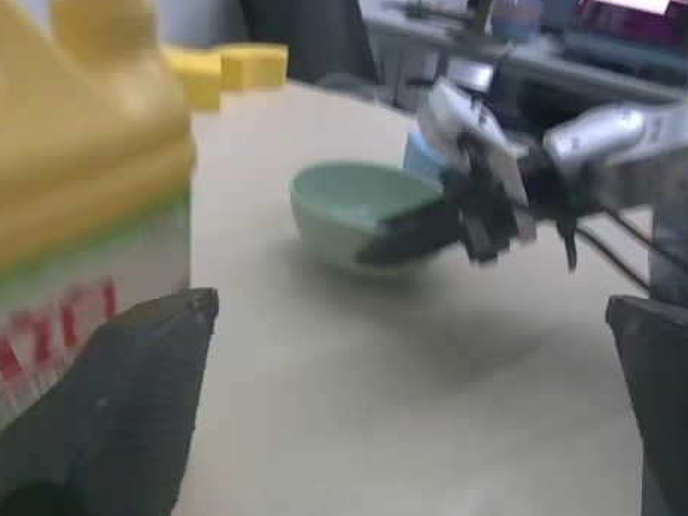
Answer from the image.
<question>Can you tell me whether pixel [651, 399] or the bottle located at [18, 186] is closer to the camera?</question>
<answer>Pixel [651, 399].</answer>
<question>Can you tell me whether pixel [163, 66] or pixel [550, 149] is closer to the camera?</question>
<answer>Pixel [163, 66].</answer>
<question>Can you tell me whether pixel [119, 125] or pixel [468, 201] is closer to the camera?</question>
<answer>Pixel [119, 125].</answer>
